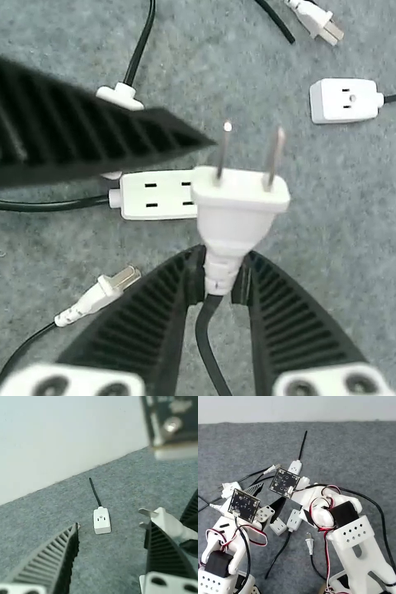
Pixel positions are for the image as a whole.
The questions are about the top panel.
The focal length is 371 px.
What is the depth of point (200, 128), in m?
0.252
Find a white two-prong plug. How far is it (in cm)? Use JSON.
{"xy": [238, 199], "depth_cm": 8.4}
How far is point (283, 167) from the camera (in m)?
0.274
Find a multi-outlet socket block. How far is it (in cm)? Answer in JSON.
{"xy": [156, 197], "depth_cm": 22.1}
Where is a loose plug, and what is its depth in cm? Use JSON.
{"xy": [101, 294], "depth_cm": 21.8}
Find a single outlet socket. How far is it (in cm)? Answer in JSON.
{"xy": [346, 99], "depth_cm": 27.1}
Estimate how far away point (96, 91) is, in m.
0.230
